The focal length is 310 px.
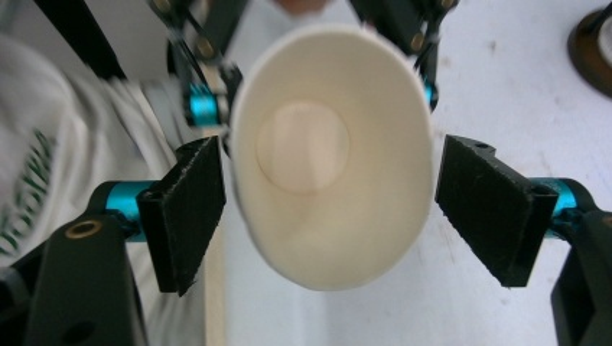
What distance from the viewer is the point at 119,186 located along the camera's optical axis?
0.083 meters

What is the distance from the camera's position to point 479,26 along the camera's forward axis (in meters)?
0.302

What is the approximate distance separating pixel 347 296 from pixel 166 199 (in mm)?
177

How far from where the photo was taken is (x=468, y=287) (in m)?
0.217

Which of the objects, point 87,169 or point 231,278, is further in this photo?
point 87,169

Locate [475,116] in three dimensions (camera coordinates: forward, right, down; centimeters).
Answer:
(26.6, 14.5, -4.8)

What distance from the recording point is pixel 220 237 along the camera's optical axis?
23.2 centimetres

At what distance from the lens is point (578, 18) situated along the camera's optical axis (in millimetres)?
305

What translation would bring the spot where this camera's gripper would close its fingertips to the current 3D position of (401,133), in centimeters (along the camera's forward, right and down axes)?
(1.8, 3.1, -2.3)

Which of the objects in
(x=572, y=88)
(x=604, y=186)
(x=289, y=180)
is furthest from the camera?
(x=572, y=88)

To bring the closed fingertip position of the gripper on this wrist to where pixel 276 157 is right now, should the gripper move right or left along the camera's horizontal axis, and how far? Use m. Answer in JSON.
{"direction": "left", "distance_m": 0.023}

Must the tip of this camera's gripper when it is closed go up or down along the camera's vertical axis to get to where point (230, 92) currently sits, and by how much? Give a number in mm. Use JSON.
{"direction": "up", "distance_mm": 38}

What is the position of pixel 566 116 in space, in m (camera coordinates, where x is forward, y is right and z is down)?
(0.265, 0.222, -0.048)

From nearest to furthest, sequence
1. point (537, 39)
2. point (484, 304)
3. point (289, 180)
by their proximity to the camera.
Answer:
point (289, 180), point (484, 304), point (537, 39)

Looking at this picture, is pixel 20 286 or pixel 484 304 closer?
pixel 20 286

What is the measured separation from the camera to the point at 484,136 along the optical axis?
0.259 metres

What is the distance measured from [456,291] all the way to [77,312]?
0.748 ft

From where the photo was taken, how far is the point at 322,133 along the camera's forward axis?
0.498ft

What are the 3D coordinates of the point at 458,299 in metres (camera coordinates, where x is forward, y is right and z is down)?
(0.215, 0.105, 0.087)

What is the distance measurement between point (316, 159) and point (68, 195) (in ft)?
0.707

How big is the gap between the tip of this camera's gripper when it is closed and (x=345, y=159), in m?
0.046

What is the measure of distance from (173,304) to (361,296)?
0.577ft

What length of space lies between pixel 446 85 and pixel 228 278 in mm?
242

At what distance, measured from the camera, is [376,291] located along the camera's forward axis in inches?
8.55

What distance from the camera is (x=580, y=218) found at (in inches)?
2.82
